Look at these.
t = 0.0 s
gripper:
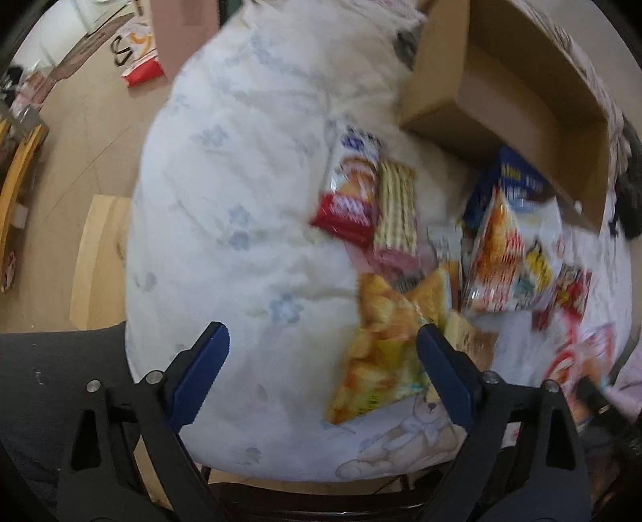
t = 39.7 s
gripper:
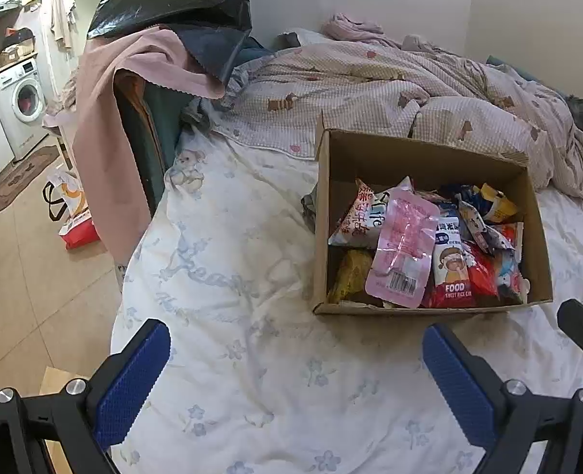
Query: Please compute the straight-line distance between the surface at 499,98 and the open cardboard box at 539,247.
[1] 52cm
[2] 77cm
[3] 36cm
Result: 1
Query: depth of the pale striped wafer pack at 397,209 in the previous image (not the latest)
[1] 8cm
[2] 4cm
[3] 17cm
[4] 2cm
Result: 3
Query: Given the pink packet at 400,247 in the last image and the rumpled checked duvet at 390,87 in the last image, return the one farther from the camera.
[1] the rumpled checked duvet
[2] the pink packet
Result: 1
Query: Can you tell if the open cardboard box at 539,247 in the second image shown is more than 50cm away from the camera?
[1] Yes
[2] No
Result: 2
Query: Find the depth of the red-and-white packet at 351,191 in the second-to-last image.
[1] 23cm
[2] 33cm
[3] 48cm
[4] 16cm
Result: 4
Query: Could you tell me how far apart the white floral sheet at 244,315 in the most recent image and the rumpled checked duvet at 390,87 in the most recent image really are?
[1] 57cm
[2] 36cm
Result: 1
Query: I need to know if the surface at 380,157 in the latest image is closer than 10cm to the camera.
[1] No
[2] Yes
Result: 1
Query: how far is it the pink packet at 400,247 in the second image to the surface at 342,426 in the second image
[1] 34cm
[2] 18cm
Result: 2
